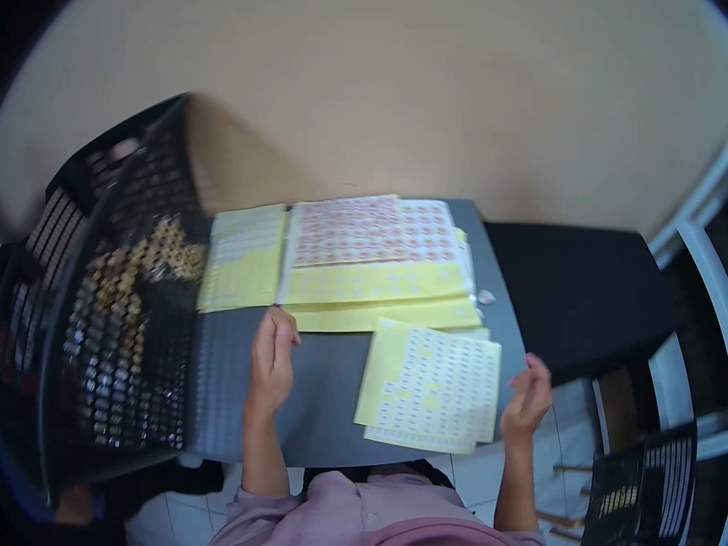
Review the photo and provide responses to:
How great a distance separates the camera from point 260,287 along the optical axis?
0.473 m

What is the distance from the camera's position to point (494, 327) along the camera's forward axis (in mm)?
436

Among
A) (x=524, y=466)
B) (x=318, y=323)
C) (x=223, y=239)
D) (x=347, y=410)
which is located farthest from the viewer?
(x=223, y=239)

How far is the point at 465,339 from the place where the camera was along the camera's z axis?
0.422m

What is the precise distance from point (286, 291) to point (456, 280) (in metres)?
0.292

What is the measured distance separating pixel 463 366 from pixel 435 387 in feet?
0.185

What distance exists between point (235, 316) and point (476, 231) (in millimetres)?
504

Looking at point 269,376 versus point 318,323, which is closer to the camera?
point 269,376

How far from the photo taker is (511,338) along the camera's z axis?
42.3 cm

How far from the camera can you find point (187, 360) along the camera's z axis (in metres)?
0.410

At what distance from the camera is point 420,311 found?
43.9 centimetres

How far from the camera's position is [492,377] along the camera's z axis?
389mm

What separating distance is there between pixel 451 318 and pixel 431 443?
7.92 inches

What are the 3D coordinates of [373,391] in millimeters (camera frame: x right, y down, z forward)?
(11, 171, 380)

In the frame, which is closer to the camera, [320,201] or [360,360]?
[360,360]

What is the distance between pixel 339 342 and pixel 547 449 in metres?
1.392

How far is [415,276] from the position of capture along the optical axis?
1.553 feet

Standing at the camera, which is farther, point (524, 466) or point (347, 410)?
point (347, 410)

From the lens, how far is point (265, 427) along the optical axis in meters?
0.269

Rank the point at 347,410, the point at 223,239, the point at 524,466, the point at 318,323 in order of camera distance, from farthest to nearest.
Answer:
1. the point at 223,239
2. the point at 318,323
3. the point at 347,410
4. the point at 524,466

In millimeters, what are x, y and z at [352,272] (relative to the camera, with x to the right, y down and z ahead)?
(-20, -1, 483)

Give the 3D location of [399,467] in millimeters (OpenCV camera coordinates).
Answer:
(54, 339, 401)

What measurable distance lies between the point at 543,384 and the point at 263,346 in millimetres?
320
